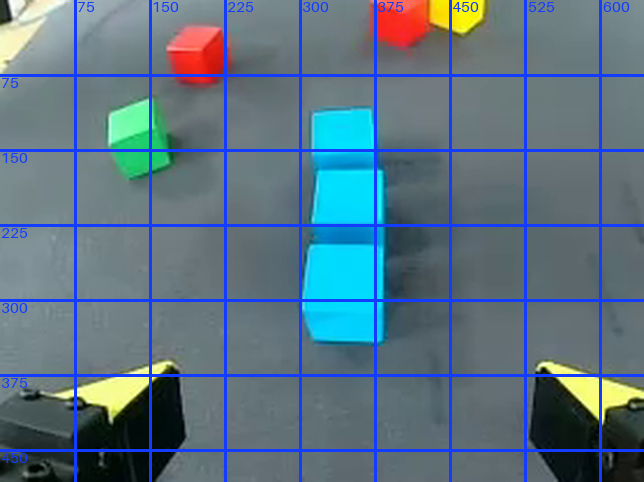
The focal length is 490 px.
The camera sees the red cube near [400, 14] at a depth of 30.1 centimetres.
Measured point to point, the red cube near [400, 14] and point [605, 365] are 25.1 centimetres apart.
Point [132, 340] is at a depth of 21.2 centimetres.
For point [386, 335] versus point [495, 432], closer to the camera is point [495, 432].
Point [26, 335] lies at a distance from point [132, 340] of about 6.7 centimetres.
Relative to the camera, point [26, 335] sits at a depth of 21.8 centimetres.
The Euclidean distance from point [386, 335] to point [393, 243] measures 4.7 centimetres.
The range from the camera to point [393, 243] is 22.7 centimetres.
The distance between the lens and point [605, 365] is 17.6 centimetres.
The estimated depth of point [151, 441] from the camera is 8.9 centimetres.
